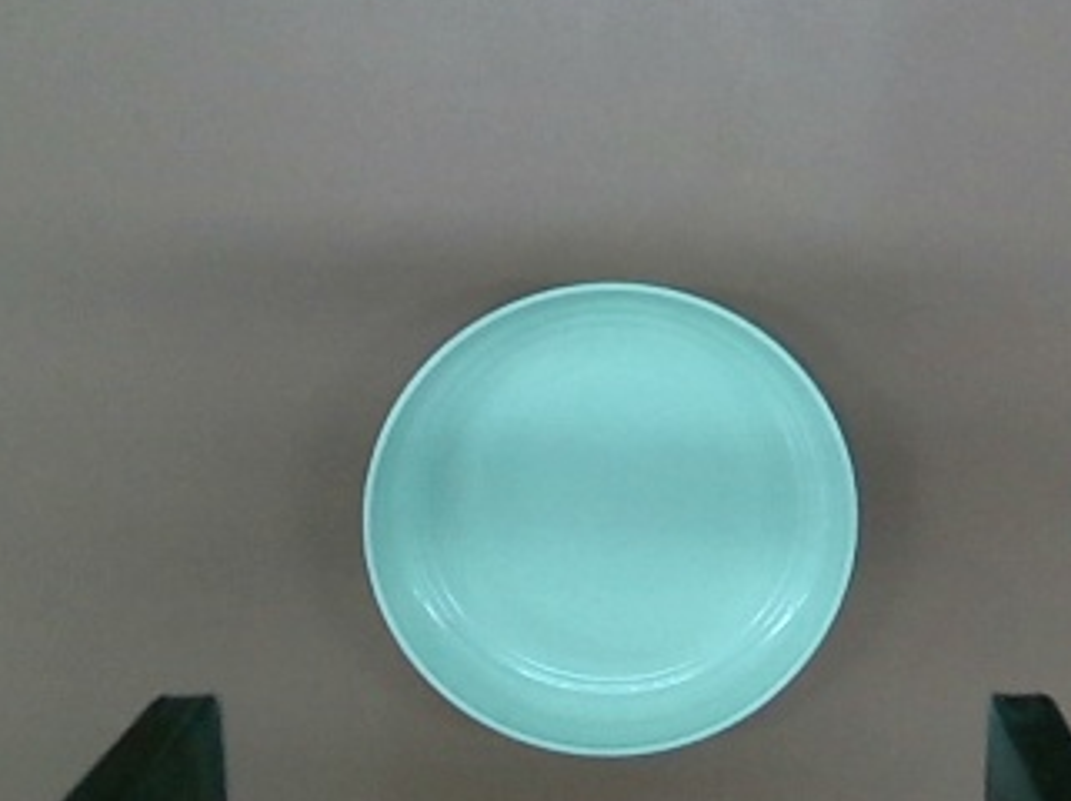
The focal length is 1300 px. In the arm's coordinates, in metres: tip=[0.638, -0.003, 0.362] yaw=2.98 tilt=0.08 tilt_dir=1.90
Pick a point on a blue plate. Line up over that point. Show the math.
Blue plate: at (608, 512)
Going straight down, the gripper lands at: (631, 246)
Offset right in the image: about -0.012 m
Offset up in the image: about -0.110 m
Image right, in the arm's axes = (cos(yaw), sin(yaw)) = (cos(2.98), sin(2.98)) = (-0.987, 0.161)
Image up, in the arm's axes = (-sin(yaw), cos(yaw)) = (-0.161, -0.987)
Move = offset right * image right + offset up * image up = -0.012 * (-0.987, 0.161) + (-0.110) * (-0.161, -0.987) = (0.030, 0.107) m
Target = tip + move = (0.638, -0.003) + (0.030, 0.107) = (0.668, 0.104) m
Distance to move = sqrt(0.030^2 + 0.107^2) = 0.111 m
Lined up already (within 0.02 m)? 0.111 >= 0.02, so no
